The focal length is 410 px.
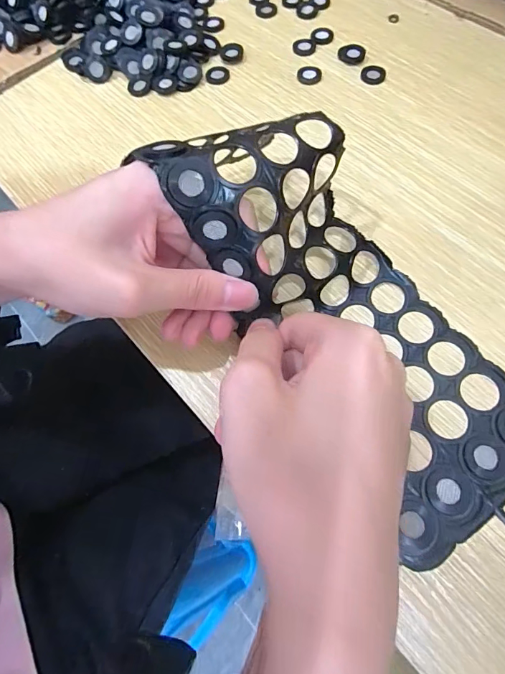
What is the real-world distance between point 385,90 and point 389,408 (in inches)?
10.30

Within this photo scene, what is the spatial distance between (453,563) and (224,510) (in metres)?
0.104

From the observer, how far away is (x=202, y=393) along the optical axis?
221 mm

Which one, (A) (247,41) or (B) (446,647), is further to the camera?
(A) (247,41)

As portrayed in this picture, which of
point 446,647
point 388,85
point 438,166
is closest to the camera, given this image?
point 446,647

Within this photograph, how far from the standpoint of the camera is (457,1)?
316mm

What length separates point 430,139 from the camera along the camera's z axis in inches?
10.57

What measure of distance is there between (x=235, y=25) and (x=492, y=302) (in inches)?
12.11

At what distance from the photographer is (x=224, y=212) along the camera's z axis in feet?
0.585

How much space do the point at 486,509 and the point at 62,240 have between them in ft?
0.712

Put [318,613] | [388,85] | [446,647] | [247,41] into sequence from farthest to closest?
[247,41] → [388,85] → [446,647] → [318,613]

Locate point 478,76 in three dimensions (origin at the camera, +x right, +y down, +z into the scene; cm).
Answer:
(17.0, -19.6, 28.7)

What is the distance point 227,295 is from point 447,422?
124mm

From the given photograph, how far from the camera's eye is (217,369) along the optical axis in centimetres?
22.3

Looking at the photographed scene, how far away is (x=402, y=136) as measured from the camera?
27.1cm

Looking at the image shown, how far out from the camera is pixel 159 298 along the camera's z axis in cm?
18.4

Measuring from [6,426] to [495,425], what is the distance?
346 millimetres

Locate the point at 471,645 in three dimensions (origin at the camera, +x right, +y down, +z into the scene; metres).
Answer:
(0.088, 0.123, 0.169)

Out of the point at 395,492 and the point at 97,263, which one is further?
the point at 97,263

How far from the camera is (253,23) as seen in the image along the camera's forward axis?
1.093 feet

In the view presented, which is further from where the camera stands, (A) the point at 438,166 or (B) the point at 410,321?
(A) the point at 438,166

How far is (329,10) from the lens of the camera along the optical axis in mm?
332

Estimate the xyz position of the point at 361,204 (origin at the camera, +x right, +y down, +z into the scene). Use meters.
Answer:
(0.069, -0.085, 0.254)
